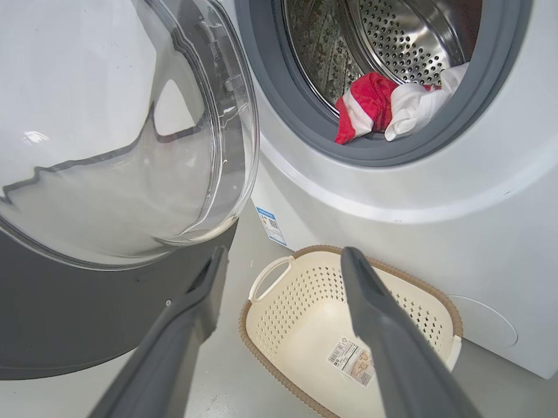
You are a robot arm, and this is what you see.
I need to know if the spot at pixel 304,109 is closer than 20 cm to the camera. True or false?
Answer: False.
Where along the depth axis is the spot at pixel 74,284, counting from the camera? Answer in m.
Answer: It's roughly 0.226 m from the lens.
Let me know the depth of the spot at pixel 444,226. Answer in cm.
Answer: Somewhere near 34.8 cm.
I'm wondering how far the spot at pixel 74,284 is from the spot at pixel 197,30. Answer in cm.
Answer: Roughly 25.4 cm.
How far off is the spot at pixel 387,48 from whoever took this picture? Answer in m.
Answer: Roughly 0.657 m.
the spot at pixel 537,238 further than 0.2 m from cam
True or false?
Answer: True.
